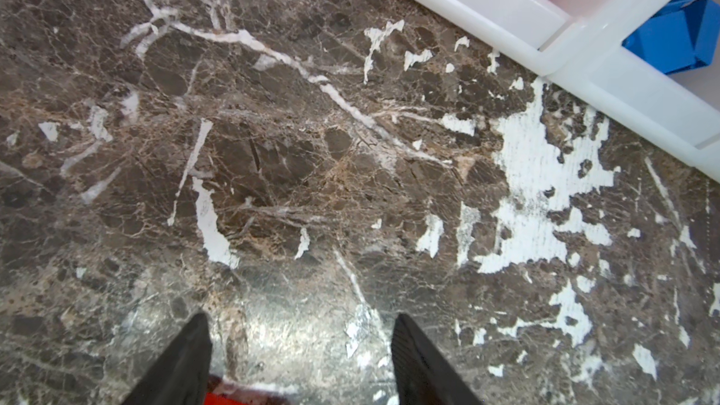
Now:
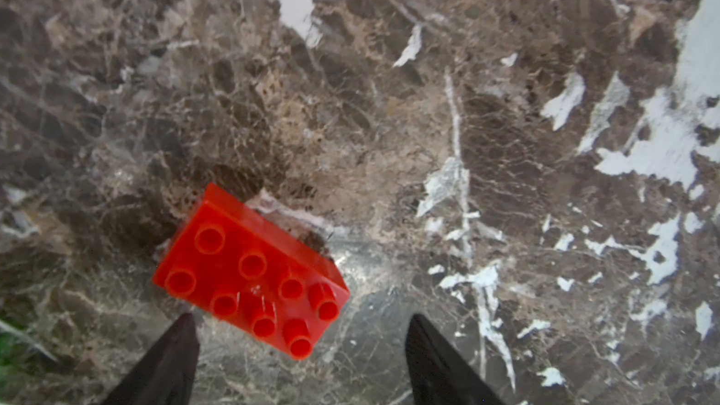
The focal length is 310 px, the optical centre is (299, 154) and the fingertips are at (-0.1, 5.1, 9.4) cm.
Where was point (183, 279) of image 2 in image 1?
out of view
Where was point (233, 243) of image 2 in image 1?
out of view
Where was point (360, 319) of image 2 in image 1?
out of view
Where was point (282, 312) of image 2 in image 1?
out of view
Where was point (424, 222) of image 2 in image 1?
[355, 360]
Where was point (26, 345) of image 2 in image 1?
out of view
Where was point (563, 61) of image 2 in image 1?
[417, 210]
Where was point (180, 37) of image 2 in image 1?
[146, 294]
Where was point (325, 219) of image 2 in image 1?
[276, 384]
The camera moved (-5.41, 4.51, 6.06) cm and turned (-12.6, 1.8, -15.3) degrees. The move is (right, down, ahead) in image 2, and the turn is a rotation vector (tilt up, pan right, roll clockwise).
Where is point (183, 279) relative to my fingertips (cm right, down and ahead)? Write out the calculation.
Match in image 1: out of view, so can't triangulate
Estimated depth ≈ 10.0 cm
Right of the camera ≈ -3.7 cm
Down from the camera ≈ 3.7 cm
From the fingertips = (right, down, depth) - fingertips = (-3.7, 3.7, 10.0) - (-0.1, 5.1, 9.4) = (-3.6, -1.4, 0.6) cm
Between the fingers? maybe
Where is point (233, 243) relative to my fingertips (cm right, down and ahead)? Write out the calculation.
Match in image 1: out of view, so can't triangulate
Estimated depth ≈ 10.1 cm
Right of the camera ≈ -2.1 cm
Down from the camera ≈ 2.7 cm
From the fingertips = (right, down, depth) - fingertips = (-2.1, 2.7, 10.1) - (-0.1, 5.1, 9.4) = (-2.0, -2.4, 0.7) cm
Between the fingers? no
